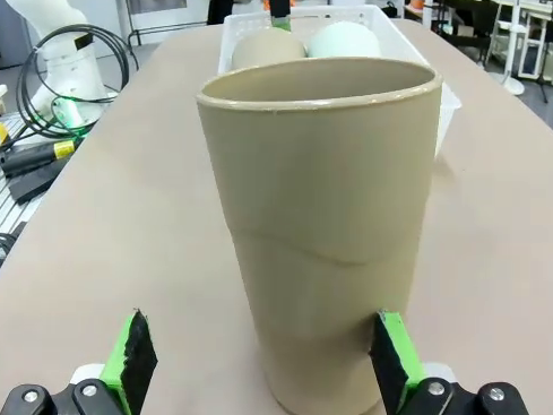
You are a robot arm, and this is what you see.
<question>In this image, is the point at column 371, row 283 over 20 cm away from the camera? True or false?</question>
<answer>false</answer>
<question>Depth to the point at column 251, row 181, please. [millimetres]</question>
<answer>About 117 mm.</answer>
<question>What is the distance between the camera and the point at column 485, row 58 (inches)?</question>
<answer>Close to 96.3 in.</answer>
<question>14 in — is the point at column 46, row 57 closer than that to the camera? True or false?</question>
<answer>false</answer>
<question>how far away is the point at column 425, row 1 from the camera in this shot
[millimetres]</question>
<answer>Looks like 2448 mm.</answer>
